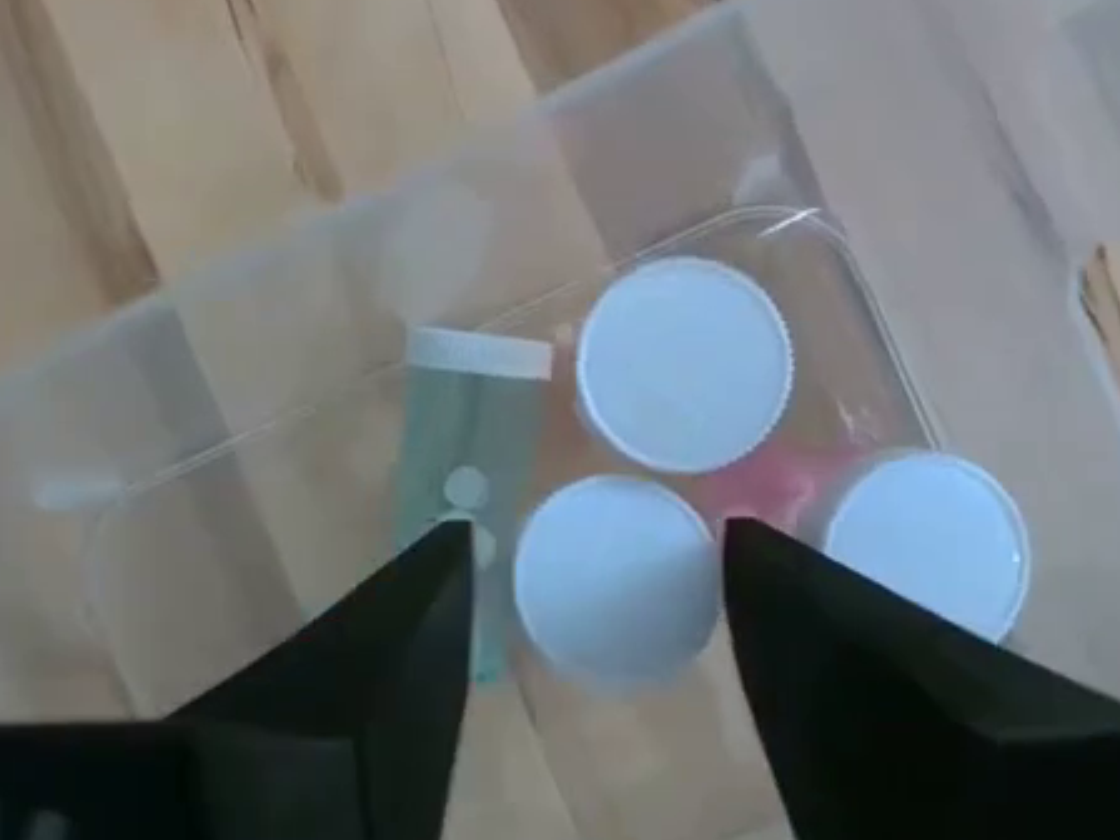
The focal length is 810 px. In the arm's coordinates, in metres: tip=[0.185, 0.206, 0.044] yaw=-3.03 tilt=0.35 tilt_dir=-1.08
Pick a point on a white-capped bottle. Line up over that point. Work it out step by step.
White-capped bottle: at (610, 582)
Spot straight below the gripper: (612, 551)
Gap right in the image ≈ 0.000 m
Gap up in the image ≈ -0.002 m
Image right, in the arm's axes = (cos(yaw), sin(yaw)) = (cos(-3.03), sin(-3.03)) = (-0.994, -0.111)
Image up, in the arm's axes = (-sin(yaw), cos(yaw)) = (0.111, -0.994)
Move = gap right · image right + gap up · image up = 0.000 · (-0.994, -0.111) + (-0.002) · (0.111, -0.994) = (0.000, 0.002) m
Goal = tip + move = (0.185, 0.206) + (0.000, 0.002) = (0.185, 0.208) m
Length of the move = √(0.000² + 0.002²) = 0.002 m
Lined up before the move (within 0.02 m)? 0.002 < 0.02, so yes
